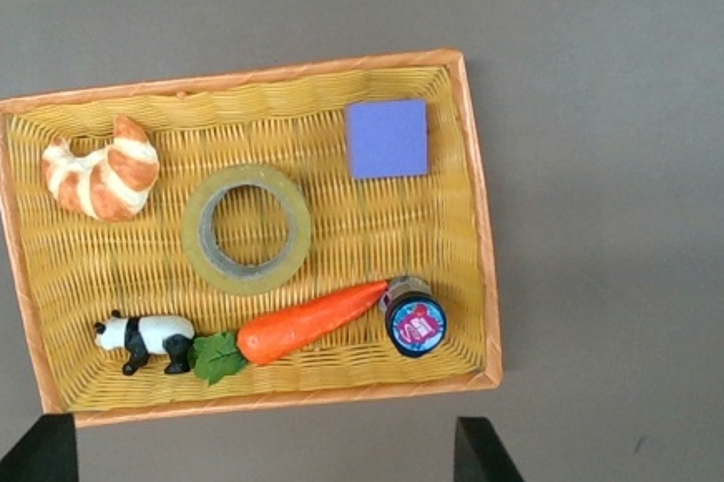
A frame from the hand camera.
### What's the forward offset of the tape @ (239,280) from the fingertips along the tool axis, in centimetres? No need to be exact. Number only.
39

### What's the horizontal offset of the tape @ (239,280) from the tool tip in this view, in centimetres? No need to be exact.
left 5

